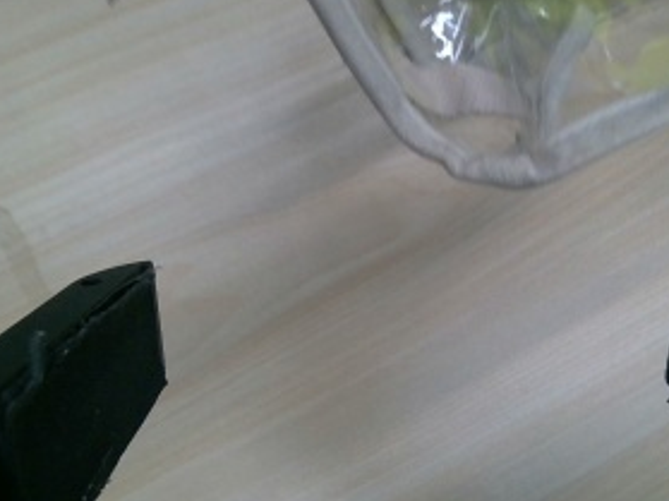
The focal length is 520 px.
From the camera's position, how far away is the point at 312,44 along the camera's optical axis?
0.743 ft

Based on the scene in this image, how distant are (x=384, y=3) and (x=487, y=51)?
5.0cm

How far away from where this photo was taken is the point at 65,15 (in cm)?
22.6

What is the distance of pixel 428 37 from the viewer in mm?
223

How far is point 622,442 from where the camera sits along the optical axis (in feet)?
0.691

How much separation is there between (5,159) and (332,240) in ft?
0.453

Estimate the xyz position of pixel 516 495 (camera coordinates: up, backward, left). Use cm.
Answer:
(-10.1, -20.8, -7.5)

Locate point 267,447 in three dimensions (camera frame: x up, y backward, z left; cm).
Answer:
(-7.9, -21.0, 2.7)

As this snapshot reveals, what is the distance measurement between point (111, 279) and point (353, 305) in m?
0.142

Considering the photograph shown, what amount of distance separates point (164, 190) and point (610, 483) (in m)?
0.223

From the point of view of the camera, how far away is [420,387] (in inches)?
8.37

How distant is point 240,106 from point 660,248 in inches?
7.59

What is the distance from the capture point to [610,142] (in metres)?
0.099

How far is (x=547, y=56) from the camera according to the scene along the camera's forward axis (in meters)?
0.226

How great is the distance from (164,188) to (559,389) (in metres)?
0.186

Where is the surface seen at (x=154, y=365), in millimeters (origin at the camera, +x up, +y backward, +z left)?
(-19, -87, 29)

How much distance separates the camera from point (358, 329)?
0.705ft

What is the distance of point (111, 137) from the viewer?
222mm
